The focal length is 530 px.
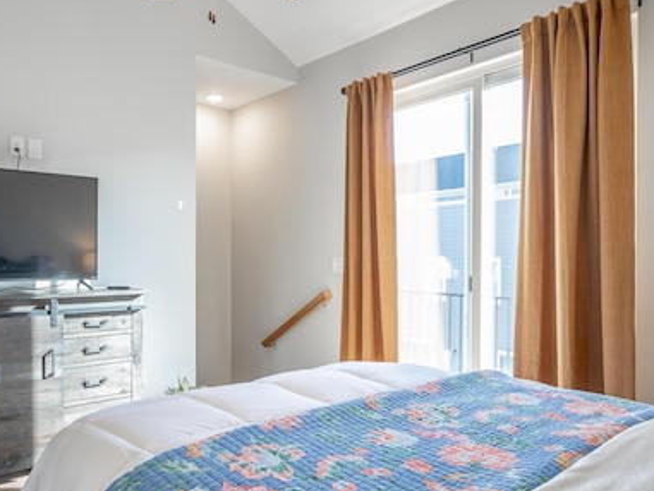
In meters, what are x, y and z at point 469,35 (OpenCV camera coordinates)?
(0.81, -1.22, 3.25)

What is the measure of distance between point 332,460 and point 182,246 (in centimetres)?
291

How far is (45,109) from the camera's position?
3.13m

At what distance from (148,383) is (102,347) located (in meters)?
0.84

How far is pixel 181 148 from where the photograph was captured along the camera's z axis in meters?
3.75

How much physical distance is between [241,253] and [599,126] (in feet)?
9.94

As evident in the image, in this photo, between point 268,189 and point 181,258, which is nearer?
point 181,258

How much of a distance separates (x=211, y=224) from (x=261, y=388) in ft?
10.9

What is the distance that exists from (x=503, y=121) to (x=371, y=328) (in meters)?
1.50

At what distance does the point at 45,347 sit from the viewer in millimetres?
2533

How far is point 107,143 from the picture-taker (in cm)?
338

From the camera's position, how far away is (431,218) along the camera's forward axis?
3517 millimetres

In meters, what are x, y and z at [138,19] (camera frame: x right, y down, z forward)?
(-1.28, -1.51, 3.54)

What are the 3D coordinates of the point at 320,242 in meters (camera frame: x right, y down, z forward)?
(-0.07, -0.01, 4.08)

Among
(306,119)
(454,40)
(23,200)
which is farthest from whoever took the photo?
(306,119)

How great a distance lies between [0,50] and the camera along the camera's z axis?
297cm

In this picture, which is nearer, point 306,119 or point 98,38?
point 98,38

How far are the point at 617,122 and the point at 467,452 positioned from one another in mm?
2009

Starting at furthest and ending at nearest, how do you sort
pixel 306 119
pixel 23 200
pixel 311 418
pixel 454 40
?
pixel 306 119 → pixel 454 40 → pixel 23 200 → pixel 311 418

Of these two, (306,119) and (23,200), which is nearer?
(23,200)

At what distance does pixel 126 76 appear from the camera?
3.49 metres

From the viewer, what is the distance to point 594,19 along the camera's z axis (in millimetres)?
2657

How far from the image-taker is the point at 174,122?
3.71 meters
